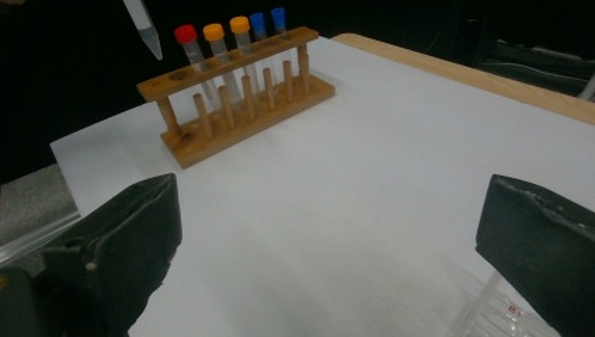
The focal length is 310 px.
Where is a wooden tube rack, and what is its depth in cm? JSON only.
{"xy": [199, 138], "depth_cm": 37.2}
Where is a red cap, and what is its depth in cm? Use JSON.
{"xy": [184, 31], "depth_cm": 31.5}
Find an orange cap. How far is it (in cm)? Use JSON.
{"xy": [214, 32], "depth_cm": 33.8}
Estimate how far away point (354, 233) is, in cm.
27.3
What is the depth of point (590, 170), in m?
0.30
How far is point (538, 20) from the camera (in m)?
1.75
